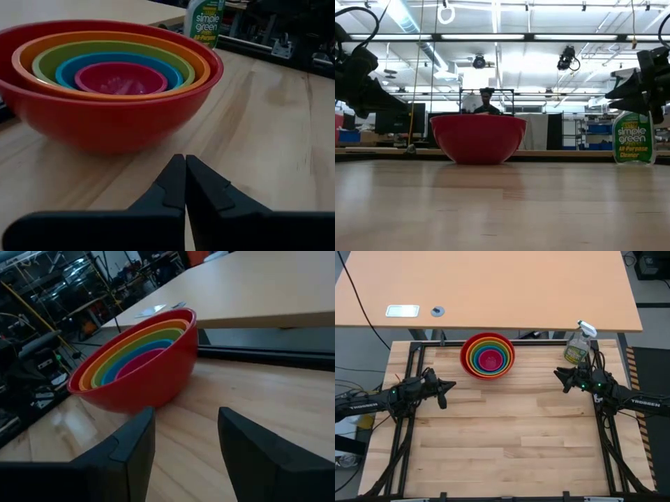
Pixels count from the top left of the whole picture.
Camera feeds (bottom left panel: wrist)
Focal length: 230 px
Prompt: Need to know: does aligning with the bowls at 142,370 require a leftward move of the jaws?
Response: yes

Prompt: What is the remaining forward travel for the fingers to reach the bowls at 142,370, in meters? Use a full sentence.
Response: The fingertips would draw even with the bowls at 142,370 after a forward move of 0.193 meters.

